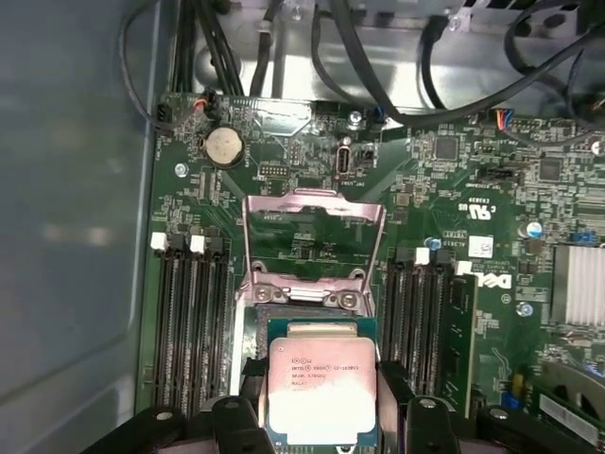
Report the depth value at the spot at pixel (9, 328). I need it in meters. Just the number.

0.119

What's the distance between the spot at pixel (9, 328) and the spot at pixel (76, 299)? I need it in meters. Just the number.

0.034

How far from the camera would you say the spot at pixel (550, 150) is? I need it in meters. Just the number.

0.207

What's the distance from my viewpoint to the spot at pixel (227, 369)? I need it in meters. Just the number.

0.207

State how much farther from the camera the spot at pixel (128, 94) is than the spot at pixel (76, 299). I need it in meters. Just the number.

0.030

What's the camera depth reading for the spot at pixel (581, 79)? I need it in meters. Just the number.

0.219

